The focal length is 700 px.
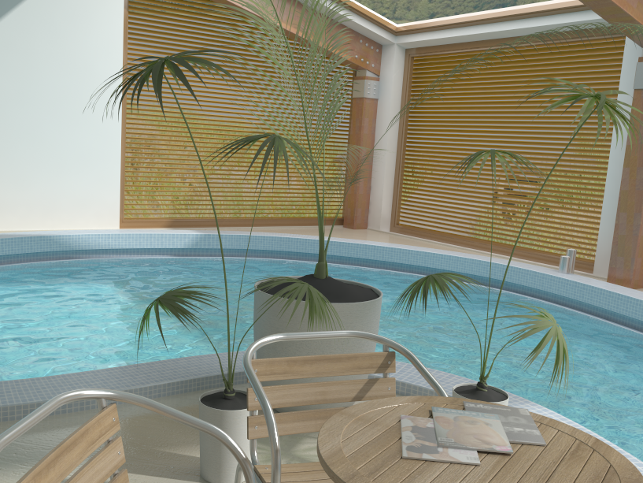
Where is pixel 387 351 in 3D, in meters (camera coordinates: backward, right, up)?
(-2.45, 0.23, -0.38)

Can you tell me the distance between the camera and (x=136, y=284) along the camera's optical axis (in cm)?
757

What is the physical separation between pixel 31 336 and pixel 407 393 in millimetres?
3149

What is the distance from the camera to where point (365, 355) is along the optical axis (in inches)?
94.7

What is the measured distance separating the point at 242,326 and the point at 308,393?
3.91 meters

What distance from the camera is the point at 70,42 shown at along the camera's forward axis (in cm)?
908

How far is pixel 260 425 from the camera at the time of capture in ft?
7.34

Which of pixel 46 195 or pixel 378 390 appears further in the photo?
pixel 46 195

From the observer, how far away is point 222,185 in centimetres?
1735

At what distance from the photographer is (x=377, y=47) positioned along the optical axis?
11641 mm

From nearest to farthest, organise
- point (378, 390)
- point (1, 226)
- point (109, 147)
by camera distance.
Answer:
1. point (378, 390)
2. point (1, 226)
3. point (109, 147)

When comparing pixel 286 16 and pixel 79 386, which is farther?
pixel 286 16

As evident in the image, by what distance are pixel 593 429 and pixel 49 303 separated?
478cm

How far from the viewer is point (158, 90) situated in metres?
2.37

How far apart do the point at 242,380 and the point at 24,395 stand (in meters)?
1.17

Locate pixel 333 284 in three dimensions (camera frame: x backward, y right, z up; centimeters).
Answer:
(-347, 6, -22)

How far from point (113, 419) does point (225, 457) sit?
1.06 meters

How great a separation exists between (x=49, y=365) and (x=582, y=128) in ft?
24.0

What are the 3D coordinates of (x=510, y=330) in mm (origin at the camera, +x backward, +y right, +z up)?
(-6741, 1807, -854)

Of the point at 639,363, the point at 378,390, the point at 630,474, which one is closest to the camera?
the point at 630,474

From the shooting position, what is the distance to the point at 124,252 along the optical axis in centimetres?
921

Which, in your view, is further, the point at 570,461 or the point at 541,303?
the point at 541,303

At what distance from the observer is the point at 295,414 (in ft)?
7.53
